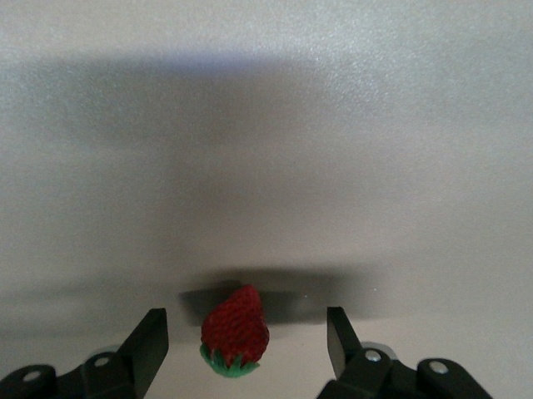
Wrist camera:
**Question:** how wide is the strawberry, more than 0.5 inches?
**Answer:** Yes.

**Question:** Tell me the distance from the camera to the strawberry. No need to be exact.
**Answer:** 5 inches.

